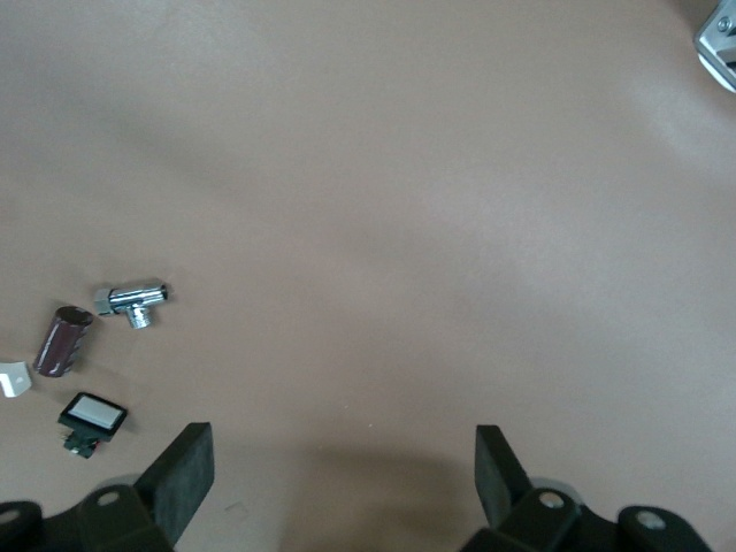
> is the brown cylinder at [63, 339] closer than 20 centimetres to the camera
No
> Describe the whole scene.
A few small parts lie on a plain beige surface, mostly grouped at the left, with one more piece at the top right edge. Two black gripper fingers reach in from the bottom, and the space between them is empty.
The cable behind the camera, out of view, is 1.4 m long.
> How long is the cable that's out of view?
The cable is 1.4 m long.
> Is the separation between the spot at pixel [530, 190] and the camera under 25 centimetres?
No
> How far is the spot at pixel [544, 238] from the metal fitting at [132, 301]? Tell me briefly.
Close to 38.9 centimetres.
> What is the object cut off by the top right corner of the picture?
A silver metal part
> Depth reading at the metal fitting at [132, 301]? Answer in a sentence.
Its depth is about 39.4 centimetres.
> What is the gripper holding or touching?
Nothing
